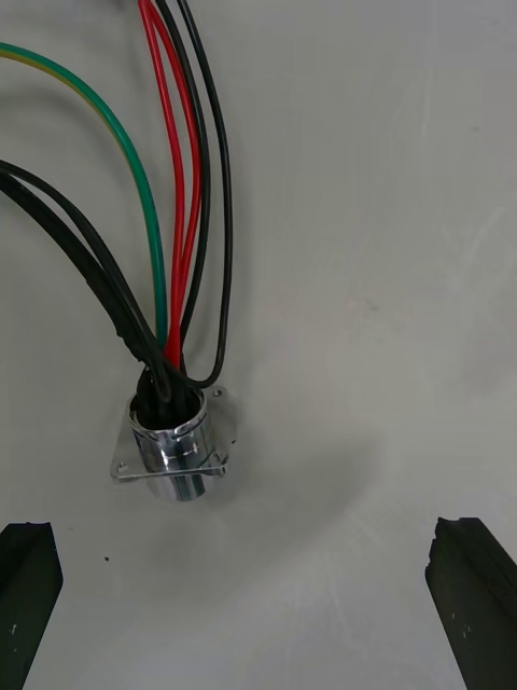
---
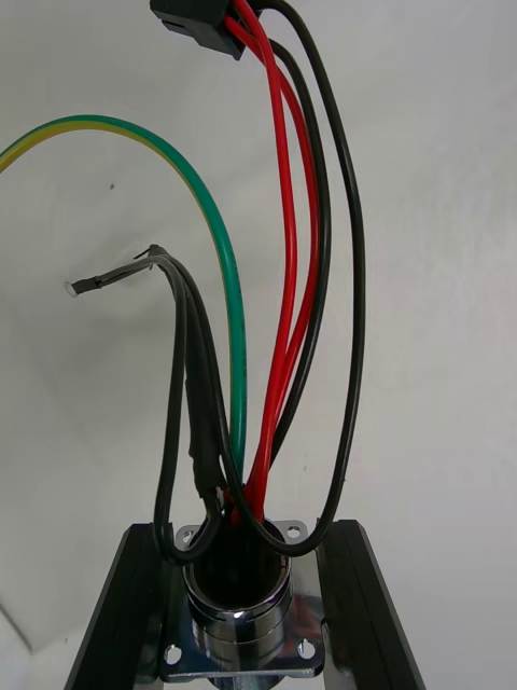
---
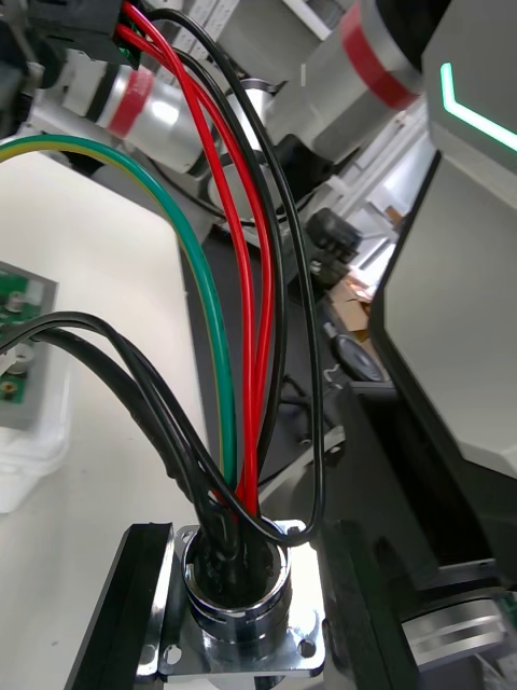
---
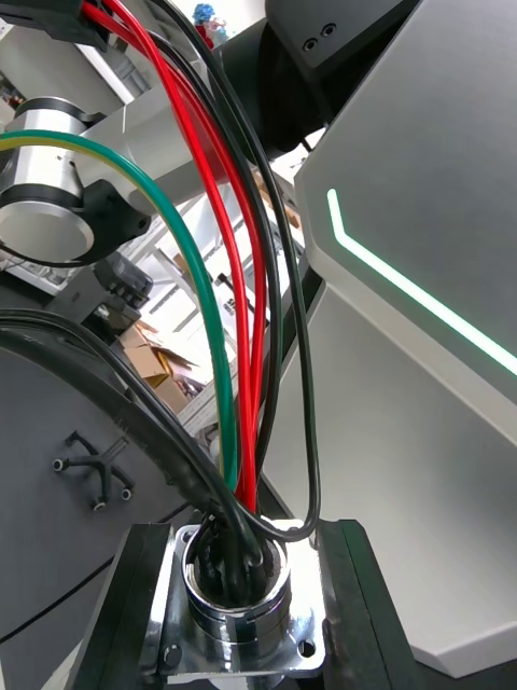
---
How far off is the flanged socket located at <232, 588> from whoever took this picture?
approximately 9 cm
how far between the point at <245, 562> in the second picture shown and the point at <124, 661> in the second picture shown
approximately 3 cm
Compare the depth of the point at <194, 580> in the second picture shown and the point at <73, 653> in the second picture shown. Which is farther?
the point at <73, 653> in the second picture shown
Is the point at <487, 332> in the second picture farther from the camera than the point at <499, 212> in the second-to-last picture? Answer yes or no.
yes
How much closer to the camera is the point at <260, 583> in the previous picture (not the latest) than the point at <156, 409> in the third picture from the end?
14 cm
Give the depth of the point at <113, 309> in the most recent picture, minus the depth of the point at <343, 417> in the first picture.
271 cm
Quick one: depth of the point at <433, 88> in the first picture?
approximately 11 cm
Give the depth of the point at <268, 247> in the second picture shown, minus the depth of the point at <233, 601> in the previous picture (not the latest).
11 cm
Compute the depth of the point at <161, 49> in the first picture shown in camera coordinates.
approximately 11 cm
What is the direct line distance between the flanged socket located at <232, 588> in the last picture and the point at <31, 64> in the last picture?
approximately 301 cm
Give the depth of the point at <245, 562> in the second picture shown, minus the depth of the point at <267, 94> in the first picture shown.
-3 cm
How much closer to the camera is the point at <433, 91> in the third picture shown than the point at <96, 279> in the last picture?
260 cm
